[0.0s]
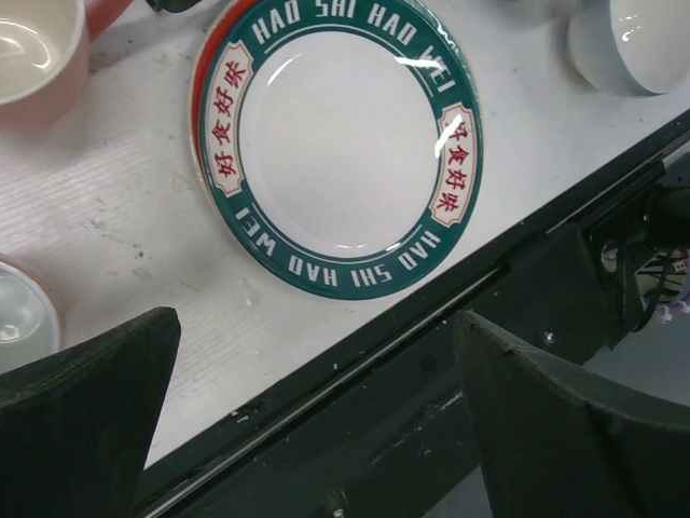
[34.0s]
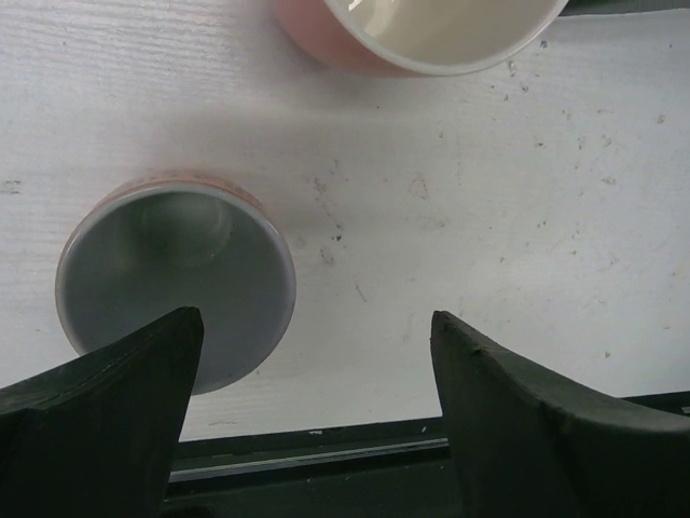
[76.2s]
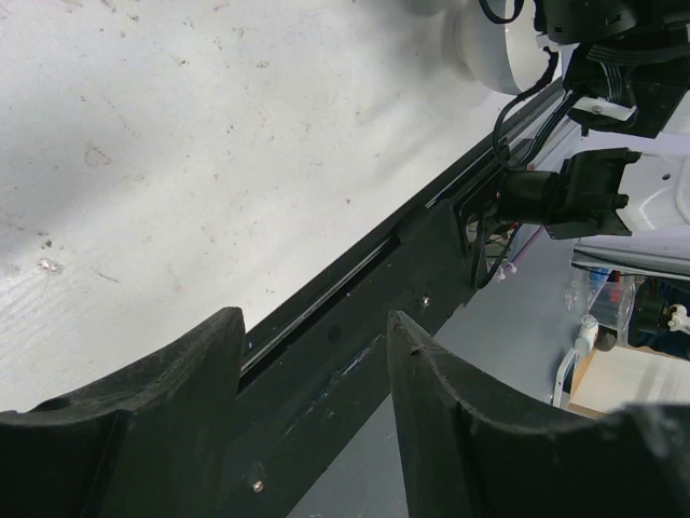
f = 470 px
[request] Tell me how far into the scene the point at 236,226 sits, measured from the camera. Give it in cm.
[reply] approx. 30.3 centimeters
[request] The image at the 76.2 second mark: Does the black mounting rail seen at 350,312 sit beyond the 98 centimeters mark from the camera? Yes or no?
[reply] no
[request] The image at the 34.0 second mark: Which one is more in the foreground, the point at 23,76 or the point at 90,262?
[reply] the point at 90,262
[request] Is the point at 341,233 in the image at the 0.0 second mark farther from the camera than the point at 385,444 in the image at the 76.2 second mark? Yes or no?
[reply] no
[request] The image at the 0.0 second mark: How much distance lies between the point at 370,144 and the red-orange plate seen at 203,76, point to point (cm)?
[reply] approx. 12.4 centimeters
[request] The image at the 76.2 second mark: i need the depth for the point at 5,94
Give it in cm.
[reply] approx. 20.1 centimeters
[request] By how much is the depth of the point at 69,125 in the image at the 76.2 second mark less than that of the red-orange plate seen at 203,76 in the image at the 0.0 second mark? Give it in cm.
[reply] 3.9 centimeters
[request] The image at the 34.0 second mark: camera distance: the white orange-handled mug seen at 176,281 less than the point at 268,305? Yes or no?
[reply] no
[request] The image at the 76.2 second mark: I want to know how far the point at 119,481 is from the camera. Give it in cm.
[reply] approx. 6.2 centimeters
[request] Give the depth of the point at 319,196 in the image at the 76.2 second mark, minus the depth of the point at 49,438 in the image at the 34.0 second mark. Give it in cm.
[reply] 28.6 centimeters
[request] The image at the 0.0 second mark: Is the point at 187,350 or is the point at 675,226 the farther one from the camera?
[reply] the point at 675,226
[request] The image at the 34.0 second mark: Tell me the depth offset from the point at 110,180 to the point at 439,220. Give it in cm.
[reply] approx. 5.4 centimeters
